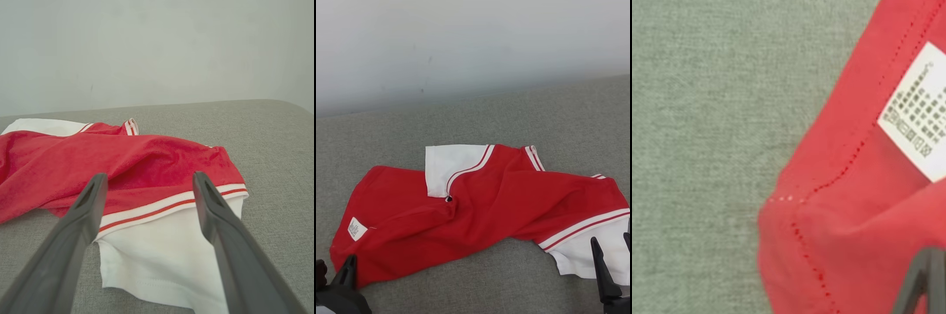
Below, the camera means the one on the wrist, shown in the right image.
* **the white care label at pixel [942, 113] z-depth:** 5.2 inches
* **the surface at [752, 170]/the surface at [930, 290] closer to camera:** the surface at [930, 290]
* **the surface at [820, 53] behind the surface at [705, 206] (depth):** 1.7 inches
